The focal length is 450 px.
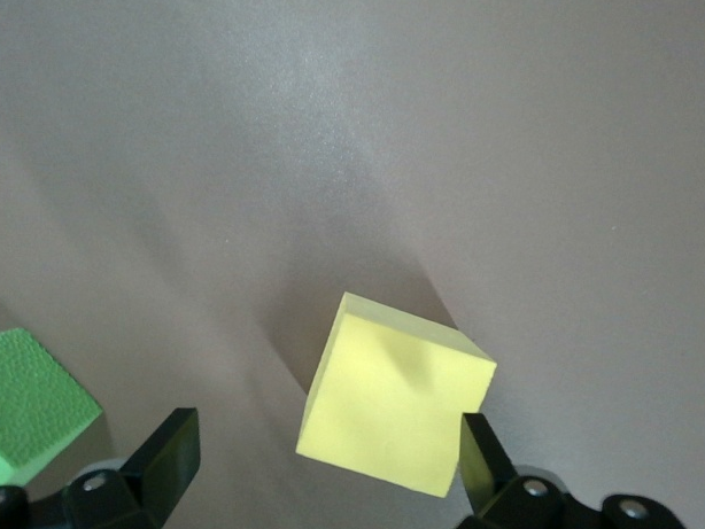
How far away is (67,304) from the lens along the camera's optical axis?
231mm

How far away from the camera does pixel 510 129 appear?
0.738 ft

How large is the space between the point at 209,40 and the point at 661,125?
0.234 m

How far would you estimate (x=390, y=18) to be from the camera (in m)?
0.221

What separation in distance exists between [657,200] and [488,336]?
4.44 inches

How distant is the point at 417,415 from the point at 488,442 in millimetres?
50

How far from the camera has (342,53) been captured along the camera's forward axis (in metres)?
0.222

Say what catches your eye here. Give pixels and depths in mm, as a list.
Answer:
- yellow block (395, 405): 174 mm

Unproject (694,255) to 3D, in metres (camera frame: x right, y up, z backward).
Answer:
(0.180, 0.005, -0.230)

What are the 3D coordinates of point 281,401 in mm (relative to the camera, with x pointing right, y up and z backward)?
(-37, -72, -235)

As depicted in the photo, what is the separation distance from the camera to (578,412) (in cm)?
23.6

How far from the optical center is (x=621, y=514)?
0.305ft

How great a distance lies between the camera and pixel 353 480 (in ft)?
0.782

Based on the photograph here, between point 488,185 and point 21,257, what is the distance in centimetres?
24.3

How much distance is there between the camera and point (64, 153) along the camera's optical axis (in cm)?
22.5
